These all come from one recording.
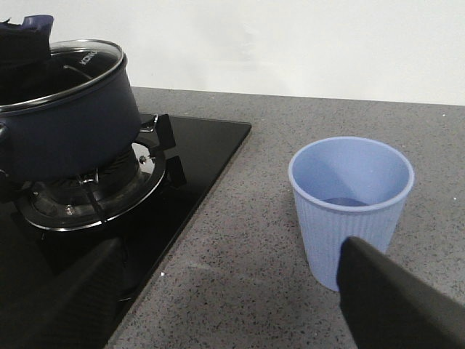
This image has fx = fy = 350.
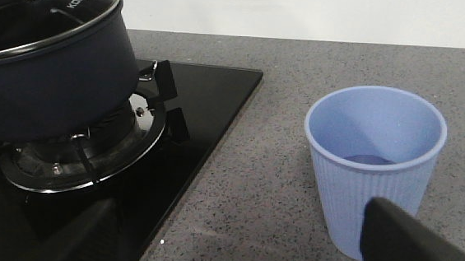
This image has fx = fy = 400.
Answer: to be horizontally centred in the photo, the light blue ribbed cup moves left.
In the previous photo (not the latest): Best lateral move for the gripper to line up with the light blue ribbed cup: right.
